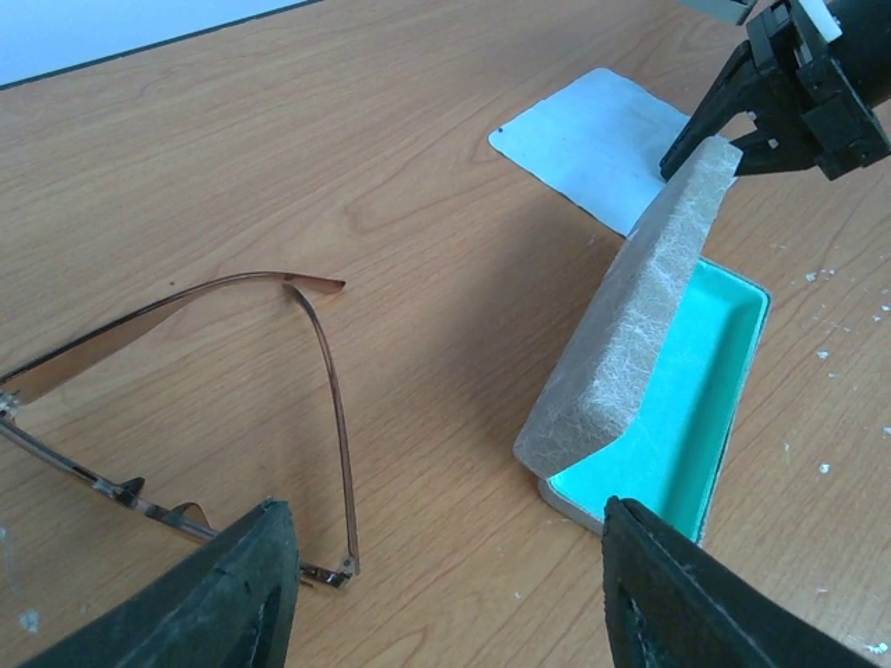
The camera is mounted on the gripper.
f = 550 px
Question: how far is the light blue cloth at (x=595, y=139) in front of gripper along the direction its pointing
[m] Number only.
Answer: 0.313

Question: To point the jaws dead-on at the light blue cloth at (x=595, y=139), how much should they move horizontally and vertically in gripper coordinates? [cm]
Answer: right 9.8; up 3.9

